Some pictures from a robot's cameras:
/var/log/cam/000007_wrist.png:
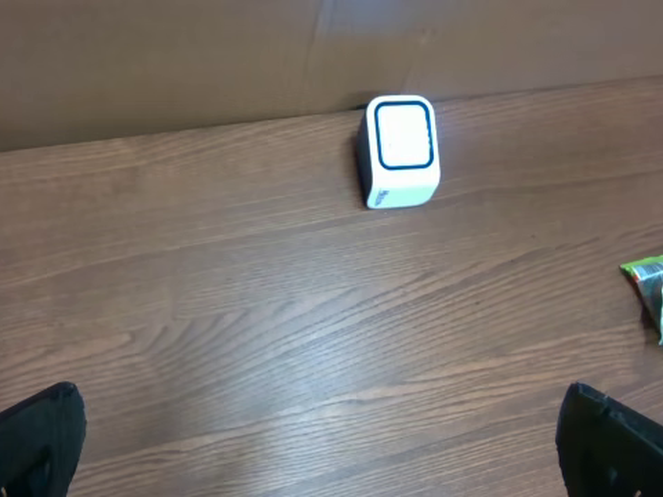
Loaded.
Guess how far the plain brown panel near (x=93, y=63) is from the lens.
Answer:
46.9 centimeters
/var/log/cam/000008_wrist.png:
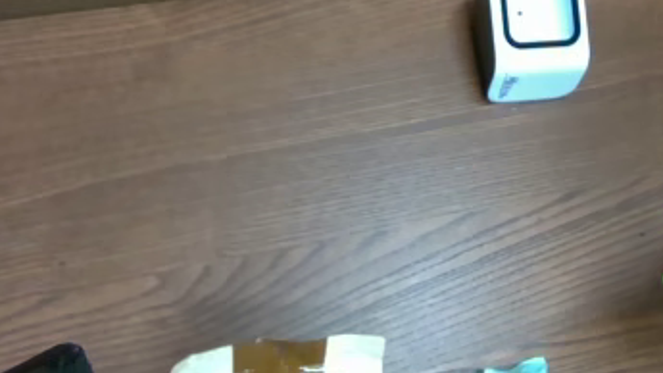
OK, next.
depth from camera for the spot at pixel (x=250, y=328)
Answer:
51.5 centimeters
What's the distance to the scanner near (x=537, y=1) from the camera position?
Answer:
52.6 centimeters
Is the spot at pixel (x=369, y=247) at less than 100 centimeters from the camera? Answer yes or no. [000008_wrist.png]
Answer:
Yes
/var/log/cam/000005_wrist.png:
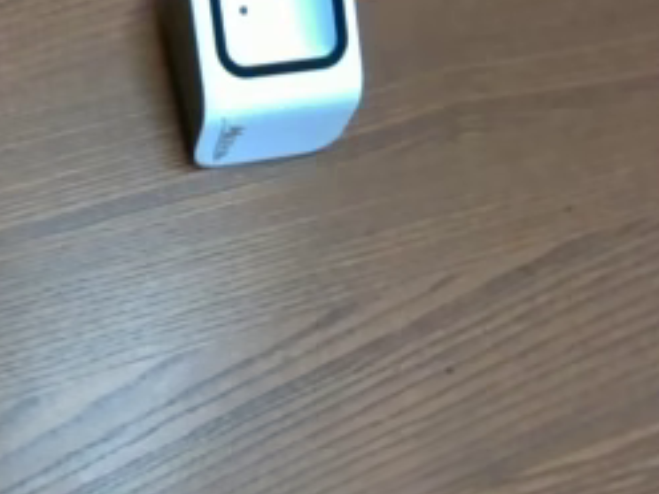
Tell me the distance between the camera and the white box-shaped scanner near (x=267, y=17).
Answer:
45.8 centimeters
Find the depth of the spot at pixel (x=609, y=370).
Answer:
55.7 centimeters
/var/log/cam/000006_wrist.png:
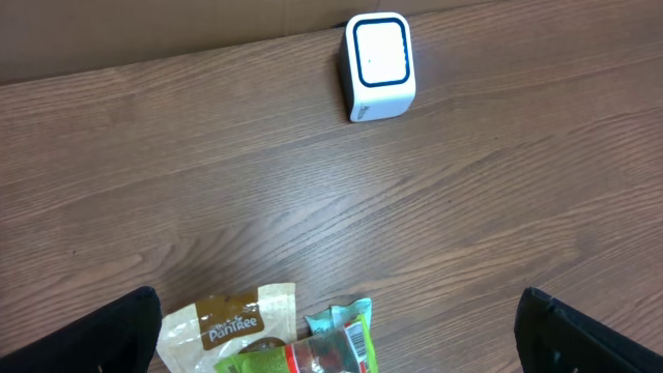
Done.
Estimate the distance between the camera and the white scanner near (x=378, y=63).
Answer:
44.1 centimeters
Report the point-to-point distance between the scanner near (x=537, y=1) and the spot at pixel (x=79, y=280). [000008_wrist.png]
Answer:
44.5 centimeters
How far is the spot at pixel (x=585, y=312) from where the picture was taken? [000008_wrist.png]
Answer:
52.1 centimeters
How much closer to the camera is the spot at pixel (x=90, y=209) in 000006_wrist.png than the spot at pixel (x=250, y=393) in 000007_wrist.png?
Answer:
8.0 centimeters
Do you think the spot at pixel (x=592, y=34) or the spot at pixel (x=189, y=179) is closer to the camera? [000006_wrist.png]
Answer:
The spot at pixel (x=189, y=179)
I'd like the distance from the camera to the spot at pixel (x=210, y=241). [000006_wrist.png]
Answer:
42.9 centimeters
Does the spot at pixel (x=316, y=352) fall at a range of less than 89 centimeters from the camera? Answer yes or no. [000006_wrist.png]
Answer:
Yes
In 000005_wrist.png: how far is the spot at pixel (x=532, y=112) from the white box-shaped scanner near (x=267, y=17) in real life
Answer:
21.2 centimeters
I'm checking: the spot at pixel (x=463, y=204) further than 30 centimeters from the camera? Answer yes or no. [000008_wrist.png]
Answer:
Yes
